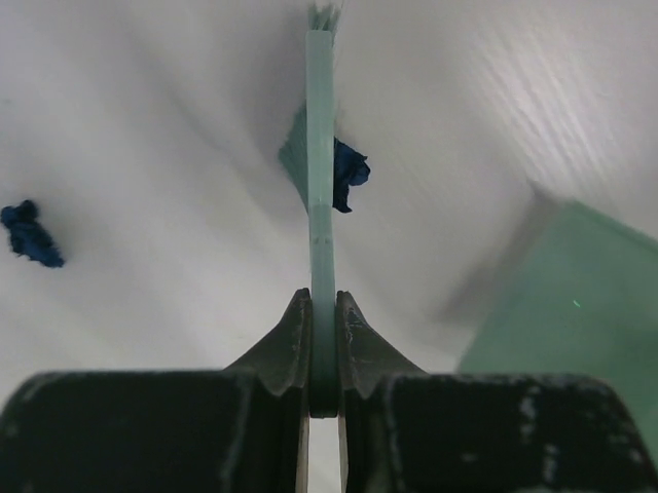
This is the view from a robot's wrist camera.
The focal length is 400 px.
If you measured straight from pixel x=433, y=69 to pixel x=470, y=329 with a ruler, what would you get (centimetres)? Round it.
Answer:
Around 19 cm, point to point.
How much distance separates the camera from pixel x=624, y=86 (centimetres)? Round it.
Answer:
That's 23 cm.
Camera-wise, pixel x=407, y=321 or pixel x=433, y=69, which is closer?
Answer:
Pixel x=433, y=69, it seems.
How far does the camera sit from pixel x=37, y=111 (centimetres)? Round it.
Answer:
26 cm, roughly.
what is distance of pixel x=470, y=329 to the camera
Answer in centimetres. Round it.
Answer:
It's 30 cm away.
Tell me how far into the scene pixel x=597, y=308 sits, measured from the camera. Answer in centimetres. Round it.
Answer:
It's about 26 cm away.
